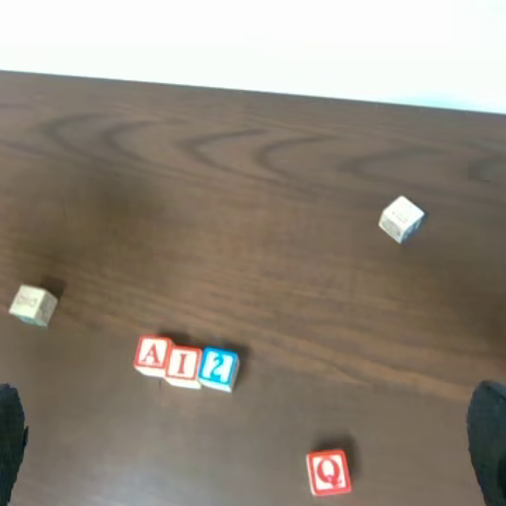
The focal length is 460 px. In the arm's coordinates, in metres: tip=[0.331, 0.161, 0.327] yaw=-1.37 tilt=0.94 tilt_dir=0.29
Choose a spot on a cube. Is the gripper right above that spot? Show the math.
Cube: pixel (325, 463)
Going straight down, the gripper lands at: (286, 484)
Gap right in the image ~ 0.033 m
Gap up in the image ~ 0.015 m
Image right, in the arm's axes = (cos(yaw), sin(yaw)) = (cos(-1.37), sin(-1.37)) = (0.199, -0.980)
Image up, in the arm's axes = (-sin(yaw), cos(yaw)) = (0.980, 0.199)
Move = gap right * image right + gap up * image up = 0.033 * (0.199, -0.980) + 0.015 * (0.980, 0.199) = (0.021, -0.029) m
New position = tip + move = (0.331, 0.161) + (0.021, -0.029) = (0.352, 0.132) m
Distance to move = sqrt(0.021**2 + (-0.029)**2) = 0.036 m
Lined up (within 0.02 m)? 0.036 >= 0.02, so no
